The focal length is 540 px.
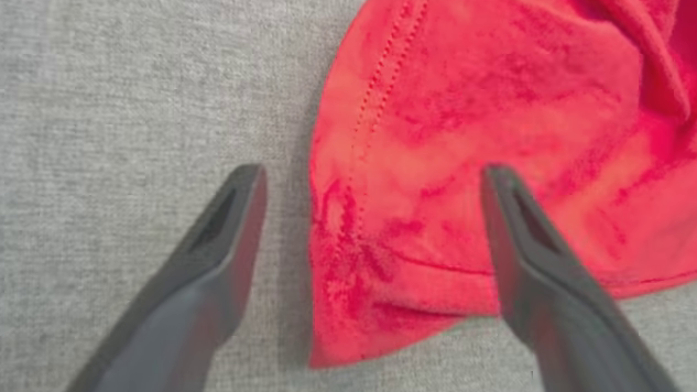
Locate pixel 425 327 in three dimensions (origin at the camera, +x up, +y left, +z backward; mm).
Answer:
(-34, -20, -141)

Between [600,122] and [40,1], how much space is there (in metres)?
0.171

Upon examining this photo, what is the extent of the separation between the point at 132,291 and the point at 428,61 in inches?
3.75

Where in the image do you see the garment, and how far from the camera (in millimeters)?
(588, 69), 167 millimeters

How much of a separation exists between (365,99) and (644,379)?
0.319 ft

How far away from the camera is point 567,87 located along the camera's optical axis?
166 mm

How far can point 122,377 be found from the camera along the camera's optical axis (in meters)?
0.066

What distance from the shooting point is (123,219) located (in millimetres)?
128

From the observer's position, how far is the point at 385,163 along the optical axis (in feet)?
0.460

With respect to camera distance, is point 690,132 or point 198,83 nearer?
point 198,83

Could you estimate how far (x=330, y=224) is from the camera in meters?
0.127

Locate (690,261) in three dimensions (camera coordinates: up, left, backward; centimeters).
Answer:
(-2.4, -12.7, -19.8)

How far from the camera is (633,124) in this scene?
208 mm

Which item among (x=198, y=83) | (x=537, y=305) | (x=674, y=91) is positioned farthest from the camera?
(x=674, y=91)

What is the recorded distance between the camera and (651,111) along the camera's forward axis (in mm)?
215

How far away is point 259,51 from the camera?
154 mm

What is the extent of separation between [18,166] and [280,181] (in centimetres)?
6.2

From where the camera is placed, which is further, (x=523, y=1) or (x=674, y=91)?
(x=674, y=91)
